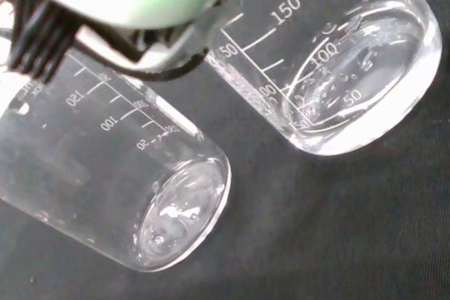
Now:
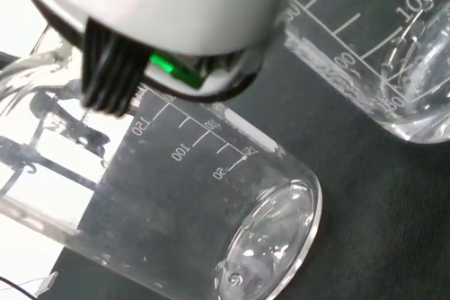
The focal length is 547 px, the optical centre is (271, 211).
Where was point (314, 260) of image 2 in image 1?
[222, 227]
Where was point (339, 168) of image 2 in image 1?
[246, 153]
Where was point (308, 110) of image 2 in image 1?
[222, 95]
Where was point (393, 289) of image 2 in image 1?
[280, 255]
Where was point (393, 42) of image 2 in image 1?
[296, 78]
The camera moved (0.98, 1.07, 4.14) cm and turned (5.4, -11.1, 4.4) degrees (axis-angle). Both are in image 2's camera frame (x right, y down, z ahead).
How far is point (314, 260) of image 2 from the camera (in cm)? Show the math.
In image 1: (222, 227)
Lens distortion: small
Without the rotation = (222, 227) rotated by (-5.4, 11.1, -4.4) degrees = (332, 279)
Shift in y = 279 - 260 = 19 px
Pixels from centre = 279 - 211 = 68 px
Depth = (focal length × move down - pixels from centre × move ahead) / shift = (547 × 1.07 - 68 × 4.14) / 19 = (585.29 - 281.52) / 19 = 303.77 / 19 = 16.0 cm
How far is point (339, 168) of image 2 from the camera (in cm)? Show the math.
In image 1: (246, 153)
Lens distortion: small
Without the rotation = (246, 153) rotated by (-5.4, 11.1, -4.4) degrees = (350, 203)
Shift in y = 203 - 168 = 35 px
Pixels from centre = 203 - 211 = -8 px
Depth = (focal length × move down - pixels from centre × move ahead) / shift = (547 × 1.07 - (-8) × 4.14) / 35 = (585.29 - (-33.12)) / 35 = 618.41 / 35 = 17.7 cm
